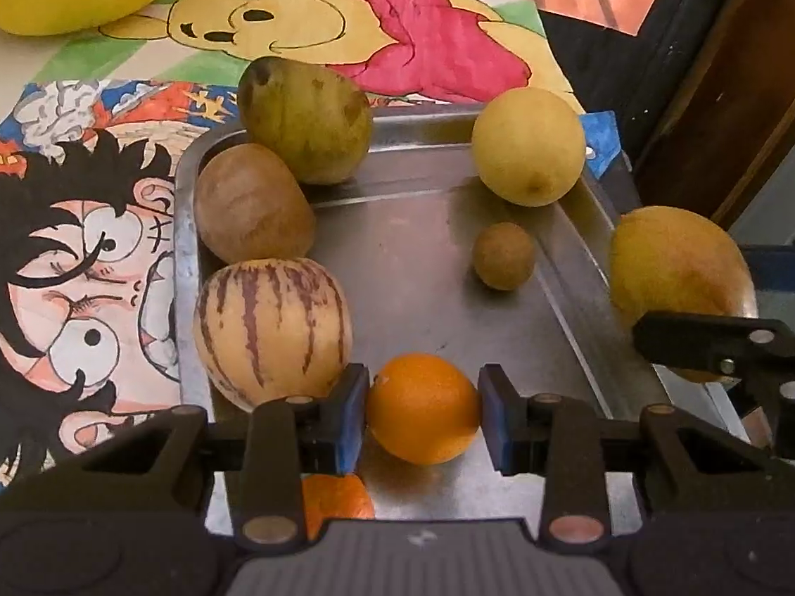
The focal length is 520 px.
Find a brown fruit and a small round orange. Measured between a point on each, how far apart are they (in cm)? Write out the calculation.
Brown fruit: pixel (252, 209), depth ≈ 17.6 cm
Small round orange: pixel (424, 409), depth ≈ 13.3 cm
Difference in the image plane ≈ 8.2 cm
Depth difference = 17.6 - 13.3 = 4.3 cm
Distance = sqrt(difference in the image plane^2 + depth difference^2) = sqrt(8.2^2 + 4.3^2) = 9.3 cm
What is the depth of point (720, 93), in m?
0.75
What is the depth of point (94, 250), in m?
0.19
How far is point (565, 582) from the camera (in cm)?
4.9
